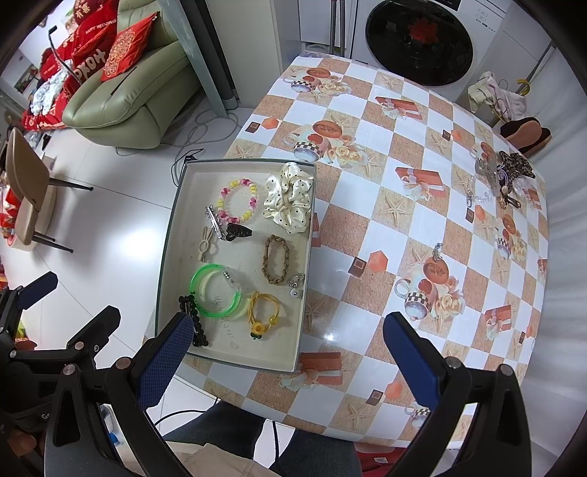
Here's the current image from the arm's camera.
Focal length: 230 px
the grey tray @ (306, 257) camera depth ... 30 centimetres
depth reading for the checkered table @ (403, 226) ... 32 centimetres
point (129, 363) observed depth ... 6 centimetres
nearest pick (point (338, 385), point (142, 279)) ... Point (338, 385)
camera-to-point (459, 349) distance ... 27 centimetres
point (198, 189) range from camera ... 35 centimetres
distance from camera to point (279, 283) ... 31 centimetres
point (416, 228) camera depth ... 32 centimetres
